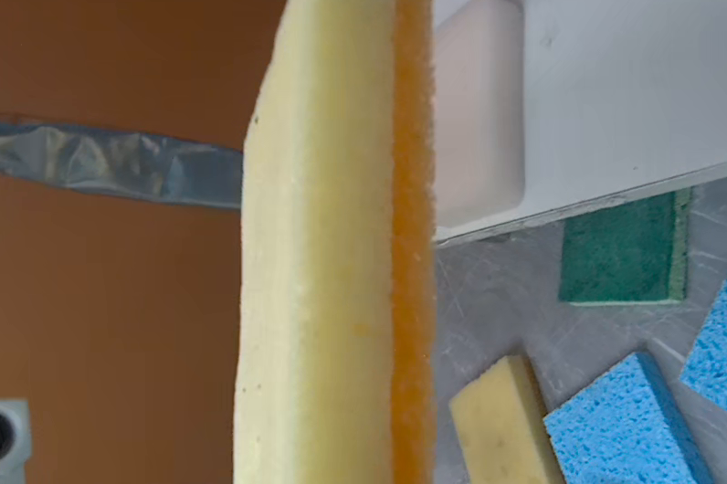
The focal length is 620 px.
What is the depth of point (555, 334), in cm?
39.4
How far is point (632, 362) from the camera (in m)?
0.328
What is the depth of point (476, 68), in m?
0.344
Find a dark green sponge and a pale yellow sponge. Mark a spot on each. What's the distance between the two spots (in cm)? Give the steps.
Dark green sponge: at (626, 245), depth: about 32.9 cm
Pale yellow sponge: at (498, 405), depth: about 40.5 cm
Gap across the image: about 10.6 cm
Depth gap = 40.5 - 32.9 = 7.6 cm
Straight-line distance = sqrt(gap across the image^2 + depth gap^2) = sqrt(10.6^2 + 7.6^2) = 13.0 cm
